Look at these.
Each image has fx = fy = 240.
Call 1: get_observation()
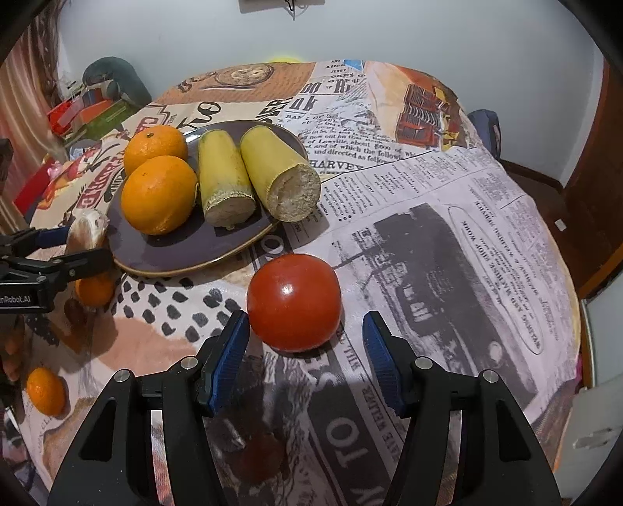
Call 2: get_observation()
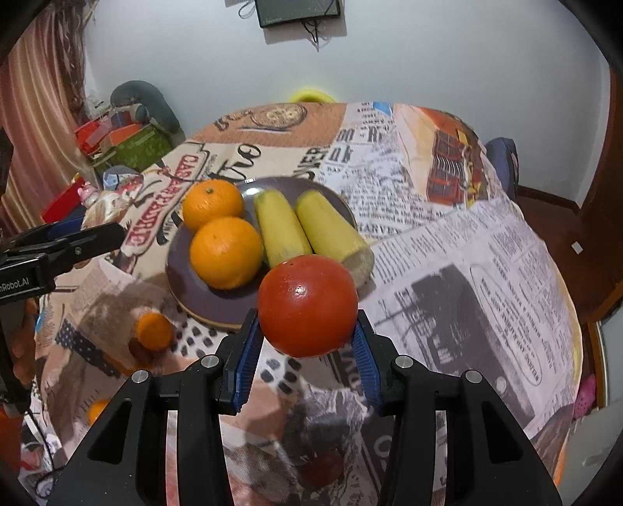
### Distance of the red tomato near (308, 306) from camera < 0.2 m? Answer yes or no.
Yes.

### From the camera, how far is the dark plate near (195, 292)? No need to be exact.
About 0.20 m.

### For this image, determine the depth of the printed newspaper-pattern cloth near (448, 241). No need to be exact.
About 0.21 m.

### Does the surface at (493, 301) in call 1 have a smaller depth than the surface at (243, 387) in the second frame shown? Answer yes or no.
No.

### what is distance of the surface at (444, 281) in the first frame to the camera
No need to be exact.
About 0.14 m.

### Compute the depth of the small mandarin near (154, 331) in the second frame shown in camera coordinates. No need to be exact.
About 0.17 m.

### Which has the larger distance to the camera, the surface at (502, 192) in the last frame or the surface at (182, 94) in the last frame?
The surface at (182, 94) in the last frame.

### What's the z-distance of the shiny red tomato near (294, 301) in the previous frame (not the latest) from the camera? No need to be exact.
About 0.10 m.

